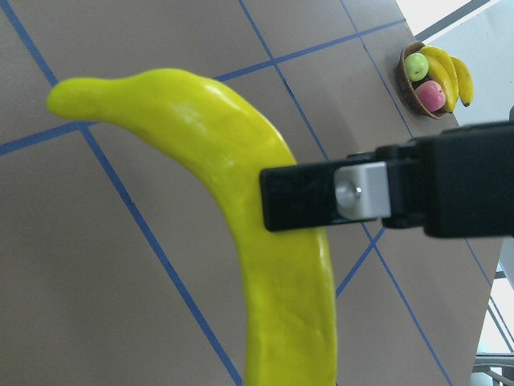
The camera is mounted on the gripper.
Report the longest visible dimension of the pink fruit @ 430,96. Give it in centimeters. About 8.4 cm
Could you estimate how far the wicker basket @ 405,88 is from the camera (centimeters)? About 102.2 cm
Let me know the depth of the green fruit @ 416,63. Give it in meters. About 1.021 m
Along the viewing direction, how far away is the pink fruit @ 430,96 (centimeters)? About 101.1 cm
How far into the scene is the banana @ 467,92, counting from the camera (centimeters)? About 109.5 cm
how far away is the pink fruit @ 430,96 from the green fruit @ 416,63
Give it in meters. About 0.098 m
